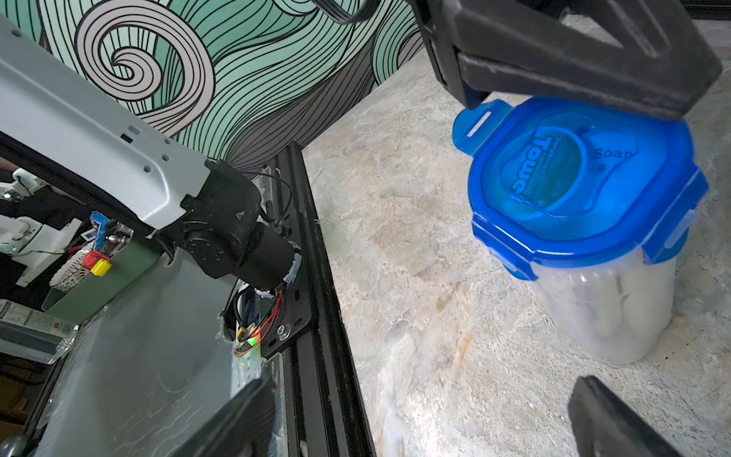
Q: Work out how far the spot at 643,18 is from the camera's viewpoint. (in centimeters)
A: Roughly 9.7cm from the viewpoint.
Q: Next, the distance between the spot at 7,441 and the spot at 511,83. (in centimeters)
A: My estimate is 84.1cm.
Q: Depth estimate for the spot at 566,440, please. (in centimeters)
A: About 20.6cm.
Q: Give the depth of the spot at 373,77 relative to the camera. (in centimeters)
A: About 66.0cm.
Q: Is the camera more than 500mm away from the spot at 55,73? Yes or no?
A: No.
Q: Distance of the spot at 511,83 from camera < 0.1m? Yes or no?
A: No.
